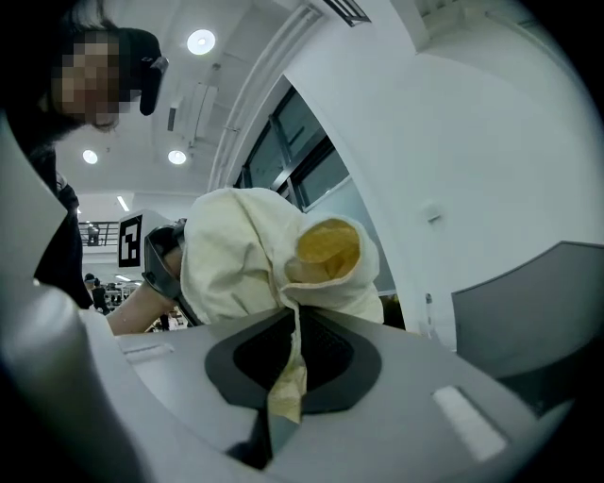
Q1. So how far away from us is the spot at (208, 165) in this picture? Use a full sentence.
A1. The photo places the spot at (208, 165) at a depth of 3.62 m.

Q2. How far from the camera would you say the spot at (401, 160) is? Use a full sentence.
A2. From the lens, the spot at (401, 160) is about 0.75 m away.

Q3. So how far away from us is the spot at (227, 139) in this picture? Use a full sentence.
A3. The camera sees the spot at (227, 139) at a depth of 2.90 m.

Q4. Which is closest to the camera between the spot at (406, 155) and the spot at (202, 167)? Use a full sentence.
A4. Of the spot at (406, 155) and the spot at (202, 167), the camera is closer to the spot at (406, 155).

Q5. Give me the depth of the spot at (179, 195). Use a full sentence.
A5. In this image, the depth of the spot at (179, 195) is roughly 3.75 m.

